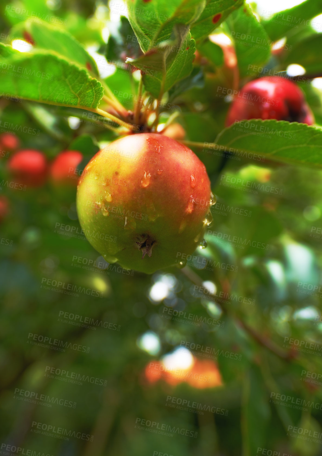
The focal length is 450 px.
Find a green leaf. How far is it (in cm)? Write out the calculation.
Pixel: (56, 42)
Edge pixels: (19, 23), (97, 69)
Apparent span = sqrt((97 - 19)^2 + (69 - 23)^2) = 91 px
True span: about 4.9 cm
Distance = focal length * true span / apparent span = 450 * 4.9 / 91 = 24.2 cm
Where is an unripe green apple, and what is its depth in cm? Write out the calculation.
Pixel: (144, 201)
Edge pixels: (144, 133), (144, 271)
Apparent span = 271 - 133 = 138 px
True span: about 5.3 cm
Distance = focal length * true span / apparent span = 450 * 5.3 / 138 = 17.3 cm
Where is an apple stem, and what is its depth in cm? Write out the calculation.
Pixel: (138, 102)
Edge pixels: (136, 123), (141, 76)
Apparent span = sqrt((141 - 136)^2 + (123 - 76)^2) = 47 px
True span: about 2.2 cm
Distance = focal length * true span / apparent span = 450 * 2.2 / 47 = 21.1 cm
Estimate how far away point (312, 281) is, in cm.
34.7
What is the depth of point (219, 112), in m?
0.303
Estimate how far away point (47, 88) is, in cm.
17.2
